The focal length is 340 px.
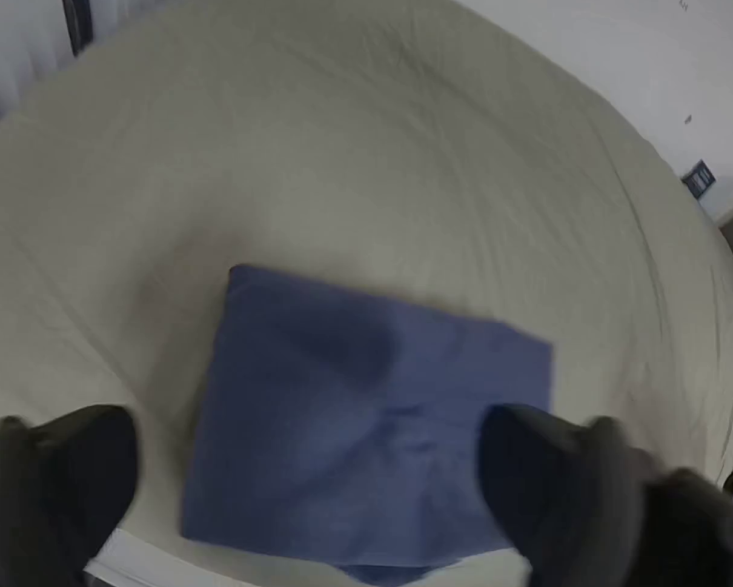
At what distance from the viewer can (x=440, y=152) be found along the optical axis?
0.345 m

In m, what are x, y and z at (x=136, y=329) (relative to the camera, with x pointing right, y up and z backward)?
(-0.146, -0.028, -0.189)

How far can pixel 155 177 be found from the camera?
0.729 feet

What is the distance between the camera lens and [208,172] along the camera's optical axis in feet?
0.788

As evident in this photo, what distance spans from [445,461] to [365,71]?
0.408 meters

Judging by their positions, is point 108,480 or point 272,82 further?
point 272,82

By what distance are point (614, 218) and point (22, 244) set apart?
2.394 feet

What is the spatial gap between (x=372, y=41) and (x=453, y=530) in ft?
1.814

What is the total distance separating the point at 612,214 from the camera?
1.529 ft

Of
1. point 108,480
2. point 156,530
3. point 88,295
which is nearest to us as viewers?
point 108,480

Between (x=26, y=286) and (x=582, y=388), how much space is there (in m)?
0.496

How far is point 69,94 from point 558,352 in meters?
0.550

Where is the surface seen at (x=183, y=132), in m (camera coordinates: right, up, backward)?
(-0.154, 0.136, -0.243)

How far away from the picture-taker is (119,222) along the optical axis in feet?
0.665

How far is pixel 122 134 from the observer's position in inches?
8.70

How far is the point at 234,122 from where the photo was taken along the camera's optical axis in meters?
0.265

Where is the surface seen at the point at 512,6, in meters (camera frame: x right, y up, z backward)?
(0.469, 0.794, -0.712)

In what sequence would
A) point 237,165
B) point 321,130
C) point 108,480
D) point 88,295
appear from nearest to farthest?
point 108,480 < point 88,295 < point 237,165 < point 321,130

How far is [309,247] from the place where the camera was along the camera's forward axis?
25.2cm

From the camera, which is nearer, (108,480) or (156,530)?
(108,480)

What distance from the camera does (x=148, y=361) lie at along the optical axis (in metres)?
0.187

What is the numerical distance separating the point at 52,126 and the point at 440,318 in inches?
15.13

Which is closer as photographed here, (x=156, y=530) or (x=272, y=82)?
(x=156, y=530)
